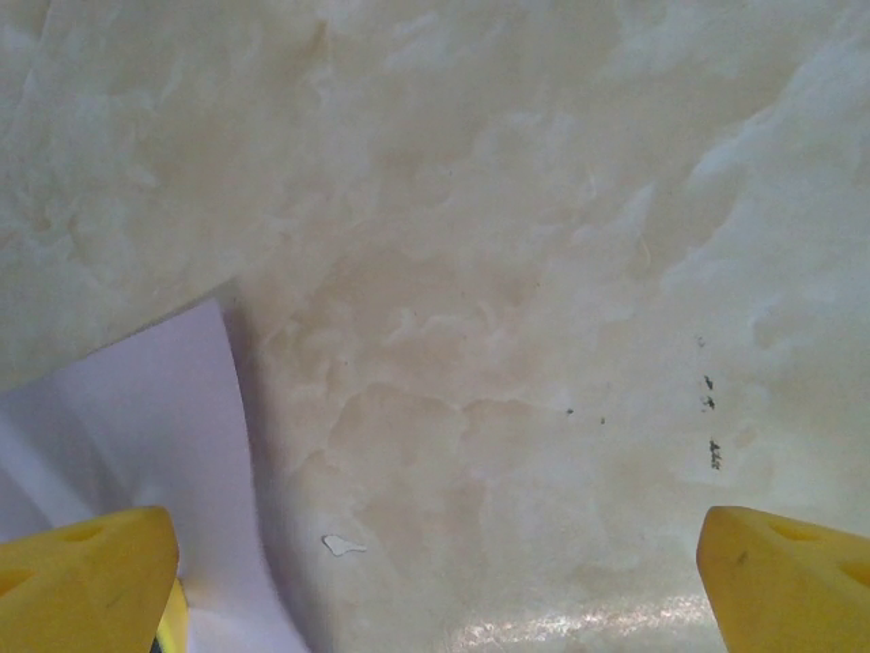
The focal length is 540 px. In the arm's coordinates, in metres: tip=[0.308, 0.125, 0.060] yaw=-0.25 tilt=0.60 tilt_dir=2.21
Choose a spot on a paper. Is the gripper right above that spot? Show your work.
Paper: at (137, 425)
Going straight down, the gripper lands at: (530, 452)
Offset right in the image ≈ -0.158 m
Offset up in the image ≈ -0.010 m, ignoring height (the point only appears above the landing spot because of the viewpoint)
Image right, in the arm's axes = (cos(yaw), sin(yaw)) = (cos(-0.25), sin(-0.25)) = (0.969, -0.247)
Image up, in the arm's axes = (-sin(yaw), cos(yaw)) = (0.247, 0.969)
Move = offset right × image right + offset up × image up = -0.158 × (0.969, -0.247) + (-0.010) × (0.247, 0.969) = (-0.156, 0.029) m
Target = tip + move = (0.308, 0.125) + (-0.156, 0.029) = (0.152, 0.154) m
Length of the move = √((-0.156)² + 0.029²) = 0.159 m
Lined up (within 0.02 m)? 0.159 ≥ 0.02, so no
